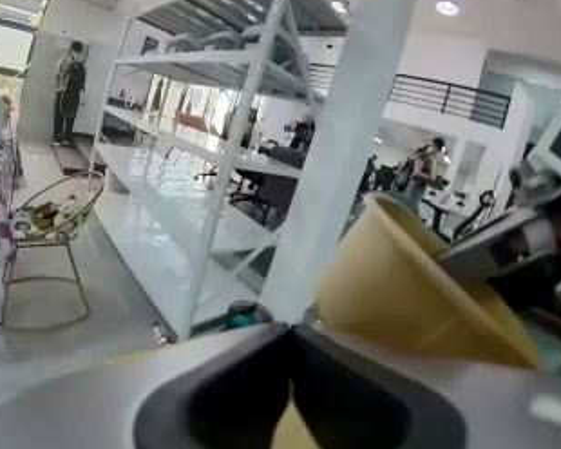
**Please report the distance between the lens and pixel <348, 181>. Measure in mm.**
1276

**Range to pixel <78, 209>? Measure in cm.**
106.8

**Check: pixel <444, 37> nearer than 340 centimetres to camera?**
Nope

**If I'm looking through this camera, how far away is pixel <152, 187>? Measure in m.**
1.742

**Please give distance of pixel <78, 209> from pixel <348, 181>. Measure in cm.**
126.3

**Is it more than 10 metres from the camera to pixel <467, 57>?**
Nope

